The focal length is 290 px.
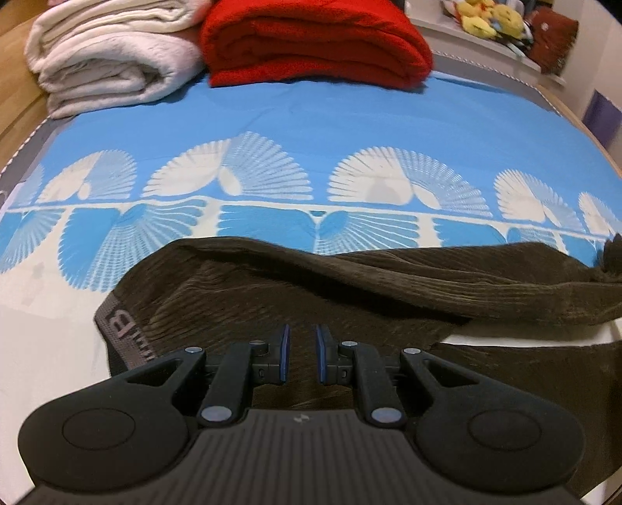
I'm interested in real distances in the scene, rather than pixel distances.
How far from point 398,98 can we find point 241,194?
1.533ft

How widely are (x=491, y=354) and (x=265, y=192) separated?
35.3 centimetres

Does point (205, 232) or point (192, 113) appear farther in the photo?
point (192, 113)

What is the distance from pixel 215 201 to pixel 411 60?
55.3cm

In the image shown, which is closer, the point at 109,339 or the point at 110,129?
the point at 109,339

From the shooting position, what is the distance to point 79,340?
0.265 m

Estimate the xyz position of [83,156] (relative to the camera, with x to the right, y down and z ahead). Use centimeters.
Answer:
(-47.4, -22.2, 46.1)

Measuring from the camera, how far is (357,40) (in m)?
0.500

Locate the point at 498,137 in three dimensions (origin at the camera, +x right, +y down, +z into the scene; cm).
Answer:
(46.4, -29.3, 53.7)

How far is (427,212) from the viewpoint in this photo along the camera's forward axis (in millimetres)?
390

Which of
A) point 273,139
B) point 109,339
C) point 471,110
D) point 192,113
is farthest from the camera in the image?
point 471,110

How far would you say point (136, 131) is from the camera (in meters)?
0.500

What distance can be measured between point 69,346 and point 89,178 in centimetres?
32.7

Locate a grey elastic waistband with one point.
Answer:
(121, 330)

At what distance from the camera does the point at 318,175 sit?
42.0 cm

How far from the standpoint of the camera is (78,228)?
1.171 ft

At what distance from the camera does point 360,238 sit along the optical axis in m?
0.359

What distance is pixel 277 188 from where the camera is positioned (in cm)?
40.2
